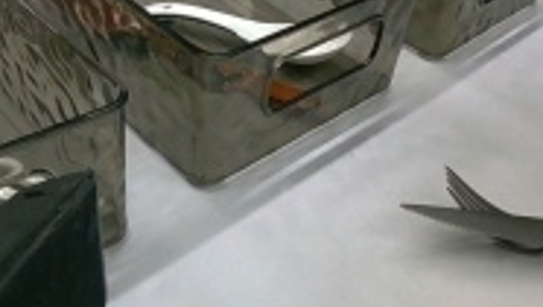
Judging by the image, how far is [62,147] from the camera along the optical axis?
21.9cm

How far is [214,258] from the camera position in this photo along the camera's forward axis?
276 millimetres

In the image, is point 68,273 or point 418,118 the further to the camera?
point 418,118

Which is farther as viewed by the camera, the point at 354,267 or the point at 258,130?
the point at 258,130

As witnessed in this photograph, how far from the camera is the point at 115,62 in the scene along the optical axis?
312mm

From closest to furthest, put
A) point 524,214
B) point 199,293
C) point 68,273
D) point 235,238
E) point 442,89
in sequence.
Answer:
point 68,273, point 199,293, point 235,238, point 524,214, point 442,89

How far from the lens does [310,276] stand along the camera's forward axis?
0.274 metres

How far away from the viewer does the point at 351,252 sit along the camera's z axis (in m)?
0.287

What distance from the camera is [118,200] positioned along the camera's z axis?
0.259 metres

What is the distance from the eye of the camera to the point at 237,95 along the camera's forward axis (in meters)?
0.277

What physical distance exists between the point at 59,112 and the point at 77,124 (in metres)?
0.072

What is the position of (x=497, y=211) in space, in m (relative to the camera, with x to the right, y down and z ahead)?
(0.111, 0.029, 0.307)

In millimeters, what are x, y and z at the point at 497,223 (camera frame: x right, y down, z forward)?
(103, 32, 284)

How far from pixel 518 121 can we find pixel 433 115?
54 millimetres

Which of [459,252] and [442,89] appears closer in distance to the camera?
[459,252]

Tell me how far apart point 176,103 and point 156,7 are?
0.139 meters

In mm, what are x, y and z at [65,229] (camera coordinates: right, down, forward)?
(-27, 10, 85)

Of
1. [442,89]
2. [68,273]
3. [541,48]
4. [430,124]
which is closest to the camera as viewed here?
[68,273]

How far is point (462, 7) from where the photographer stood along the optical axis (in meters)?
0.394

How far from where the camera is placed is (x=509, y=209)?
319 mm

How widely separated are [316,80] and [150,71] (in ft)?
0.380

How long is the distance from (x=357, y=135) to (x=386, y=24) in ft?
0.202

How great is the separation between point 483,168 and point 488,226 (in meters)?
0.065
